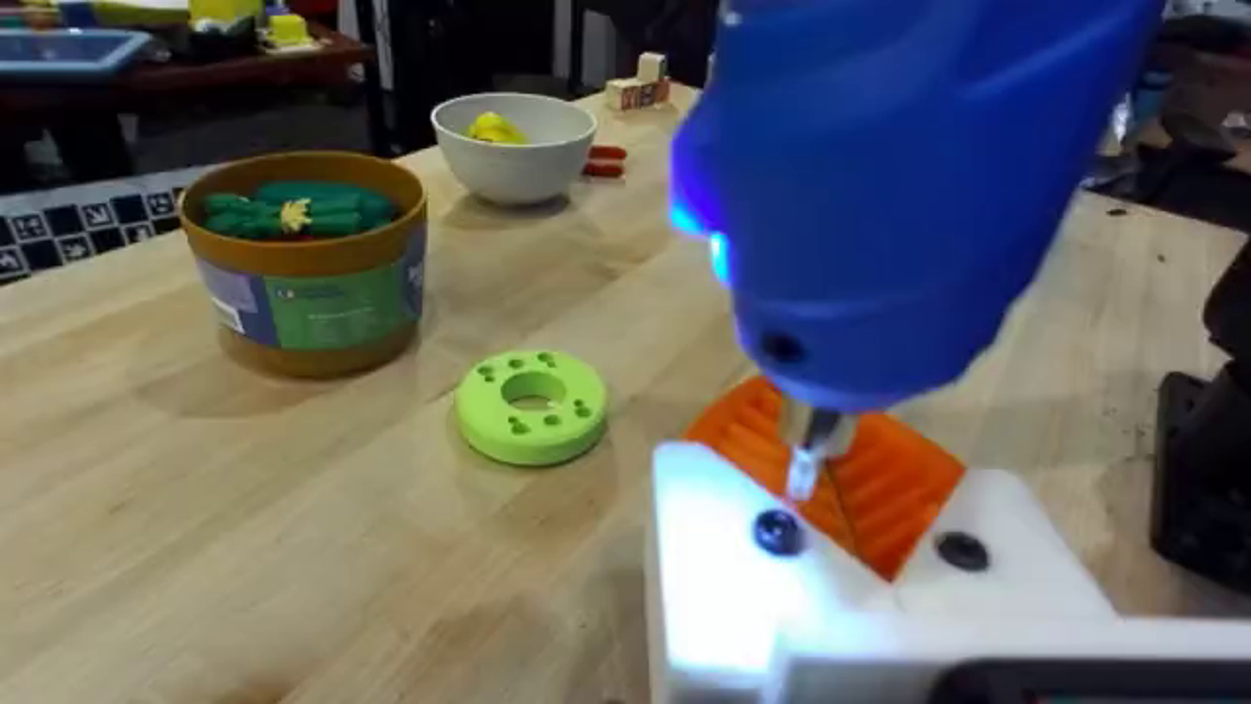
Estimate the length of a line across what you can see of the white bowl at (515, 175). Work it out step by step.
True span ≈ 13.0 cm
Edges: (440, 147), (589, 147)
Span in the image = 589 − 440 = 149 px
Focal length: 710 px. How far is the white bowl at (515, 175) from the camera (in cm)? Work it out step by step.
Distance from the camera = focal length × true span / span in the image = 710 × 13.0 / 149 = 61.9 cm
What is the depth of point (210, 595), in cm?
31.7
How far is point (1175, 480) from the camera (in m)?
0.411
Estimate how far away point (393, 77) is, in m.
2.137
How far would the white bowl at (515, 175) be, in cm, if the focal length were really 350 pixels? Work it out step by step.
Distance from the camera = focal length × true span / span in the image = 350 × 13.0 / 149 = 30.5 cm
